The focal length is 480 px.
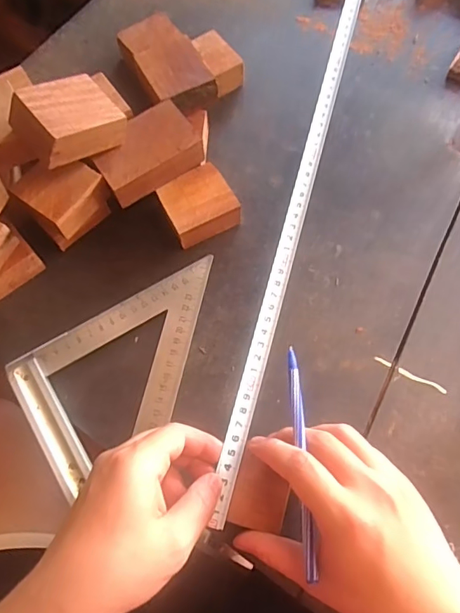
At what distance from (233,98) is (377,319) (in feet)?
0.893

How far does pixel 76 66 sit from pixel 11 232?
0.764ft

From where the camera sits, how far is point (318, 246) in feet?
1.382

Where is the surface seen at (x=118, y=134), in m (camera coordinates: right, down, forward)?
(-0.091, -0.140, 0.387)

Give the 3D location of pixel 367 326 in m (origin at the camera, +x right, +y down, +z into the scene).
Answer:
(0.113, 0.017, 0.391)

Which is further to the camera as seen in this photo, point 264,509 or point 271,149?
point 271,149

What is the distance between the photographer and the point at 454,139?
0.462 m

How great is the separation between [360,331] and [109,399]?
0.687 feet

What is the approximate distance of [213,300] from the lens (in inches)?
15.96

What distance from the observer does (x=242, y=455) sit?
33.1cm

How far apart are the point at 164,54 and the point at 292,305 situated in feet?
0.841

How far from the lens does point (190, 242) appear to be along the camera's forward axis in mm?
421

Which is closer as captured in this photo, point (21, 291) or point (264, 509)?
point (264, 509)

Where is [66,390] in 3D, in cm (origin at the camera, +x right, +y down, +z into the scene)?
(-13.1, 6.8, 37.9)

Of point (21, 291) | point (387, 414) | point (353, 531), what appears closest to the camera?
point (353, 531)

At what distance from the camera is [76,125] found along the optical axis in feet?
1.167

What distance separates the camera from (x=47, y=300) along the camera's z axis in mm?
417

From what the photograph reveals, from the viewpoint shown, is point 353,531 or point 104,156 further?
point 104,156

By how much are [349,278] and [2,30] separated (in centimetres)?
68.6

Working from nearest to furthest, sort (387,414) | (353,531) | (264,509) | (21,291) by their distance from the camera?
1. (353,531)
2. (264,509)
3. (387,414)
4. (21,291)

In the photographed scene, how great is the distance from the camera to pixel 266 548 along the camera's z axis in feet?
0.991

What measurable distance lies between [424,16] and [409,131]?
0.535ft

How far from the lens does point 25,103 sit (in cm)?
34.9
